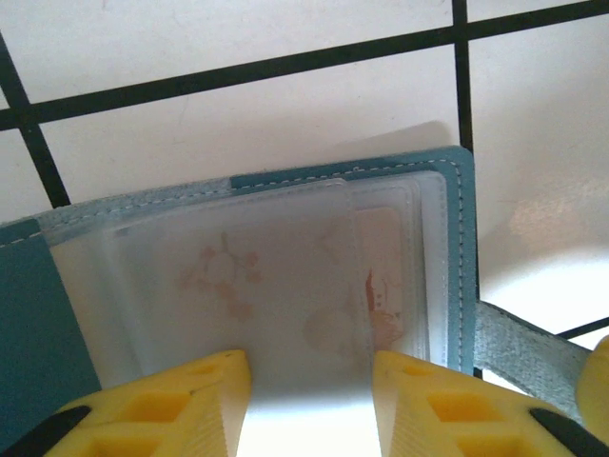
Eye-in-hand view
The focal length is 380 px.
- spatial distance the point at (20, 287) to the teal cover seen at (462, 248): 10.8 cm
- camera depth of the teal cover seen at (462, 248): 10.3 cm
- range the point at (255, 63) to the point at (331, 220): 4.0 cm
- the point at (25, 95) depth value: 7.6 cm
